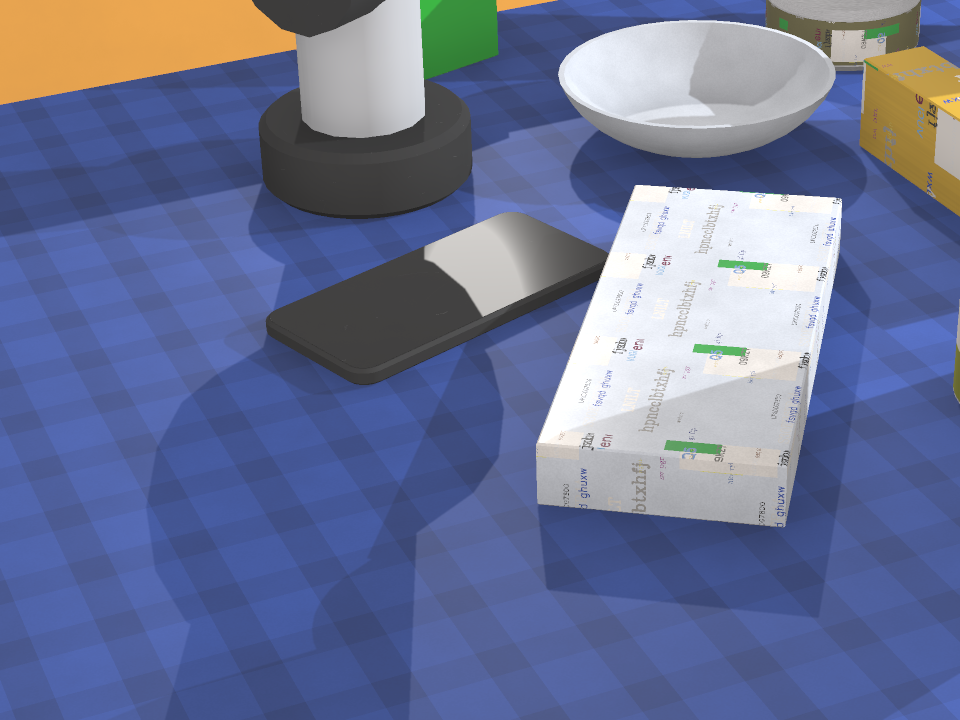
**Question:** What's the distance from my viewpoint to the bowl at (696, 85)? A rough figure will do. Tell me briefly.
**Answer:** It's roughly 1240 millimetres from the lens.

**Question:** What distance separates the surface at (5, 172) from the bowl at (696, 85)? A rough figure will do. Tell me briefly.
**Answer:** approx 366 millimetres

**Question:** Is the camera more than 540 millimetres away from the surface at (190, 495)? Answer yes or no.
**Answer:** yes

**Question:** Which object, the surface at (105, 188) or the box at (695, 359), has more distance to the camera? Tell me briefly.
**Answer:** The surface at (105, 188), by depth.

